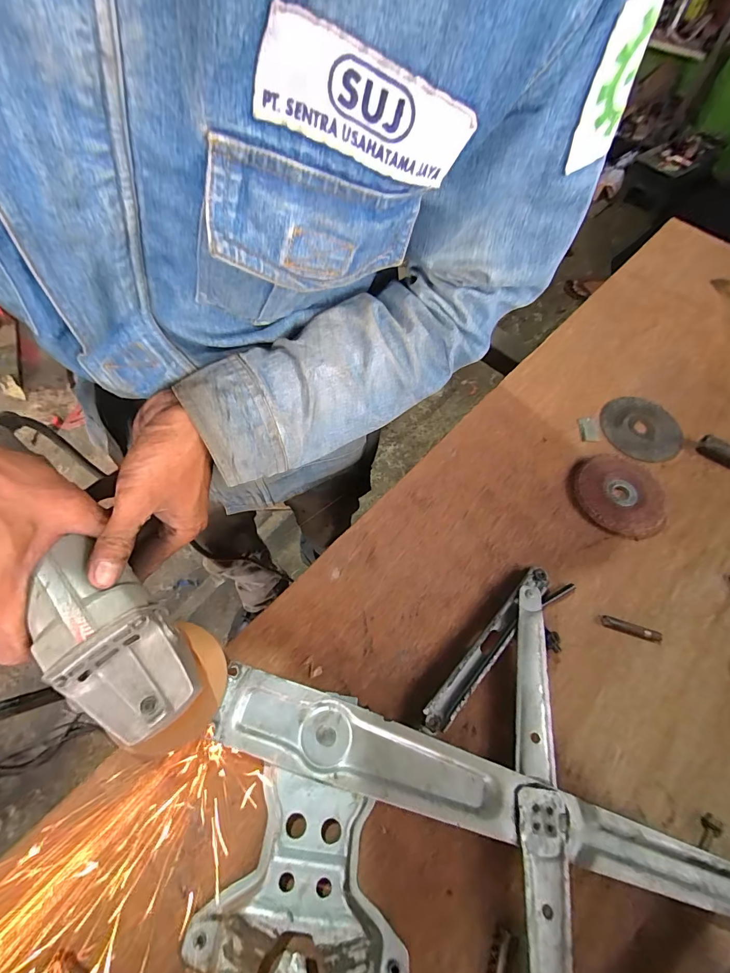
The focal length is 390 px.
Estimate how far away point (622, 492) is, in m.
0.382
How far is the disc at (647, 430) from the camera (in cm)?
43.0
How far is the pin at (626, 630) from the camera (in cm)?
32.9
